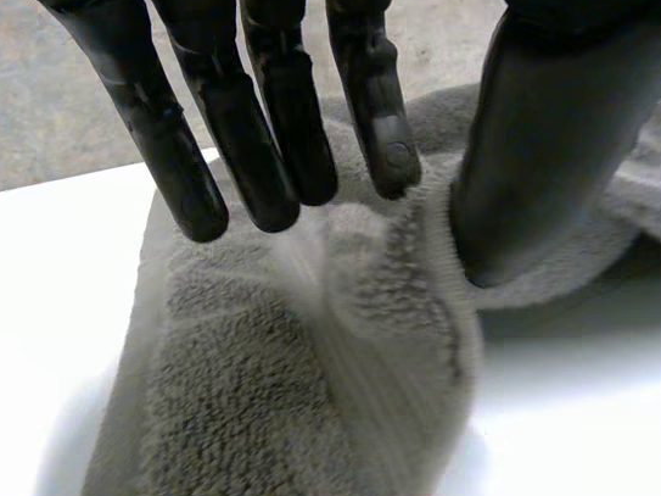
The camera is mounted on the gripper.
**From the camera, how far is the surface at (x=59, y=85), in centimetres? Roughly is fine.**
About 55 centimetres

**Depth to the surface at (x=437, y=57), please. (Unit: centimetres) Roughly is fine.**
About 73 centimetres

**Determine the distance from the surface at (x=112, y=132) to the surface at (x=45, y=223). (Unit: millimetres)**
About 159 millimetres

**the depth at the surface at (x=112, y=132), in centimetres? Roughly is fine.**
About 58 centimetres

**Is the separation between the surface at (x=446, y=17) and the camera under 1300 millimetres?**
Yep

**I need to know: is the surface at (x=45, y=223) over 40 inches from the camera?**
Nope

